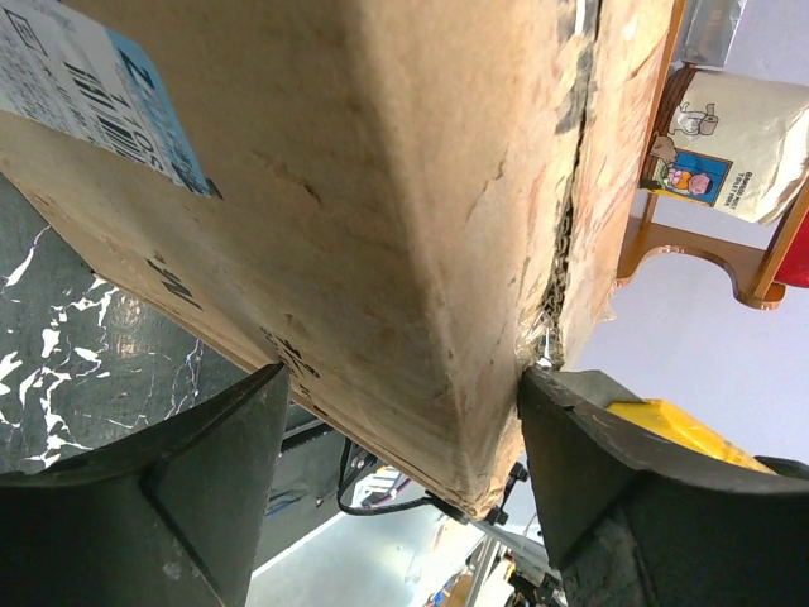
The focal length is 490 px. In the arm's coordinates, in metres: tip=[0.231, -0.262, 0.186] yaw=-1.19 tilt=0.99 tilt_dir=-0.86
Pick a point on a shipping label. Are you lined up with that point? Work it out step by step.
Shipping label: pixel (89, 89)
Spot straight below the gripper: (97, 225)
Offset right in the image ≈ -0.049 m
Offset up in the image ≈ 0.083 m
Image right, in the arm's axes = (cos(yaw), sin(yaw)) = (cos(-1.19), sin(-1.19)) = (0.372, -0.928)
Image up, in the arm's axes = (-sin(yaw), cos(yaw)) = (0.928, 0.372)
Move = offset right × image right + offset up × image up = -0.049 × (0.372, -0.928) + 0.083 × (0.928, 0.372) = (0.059, 0.076) m
New position = tip + move = (0.231, -0.262) + (0.059, 0.076) = (0.290, -0.186) m
Distance to move = √(0.059² + 0.076²) = 0.096 m
Lined up (within 0.02 m)? 0.096 ≥ 0.02, so no
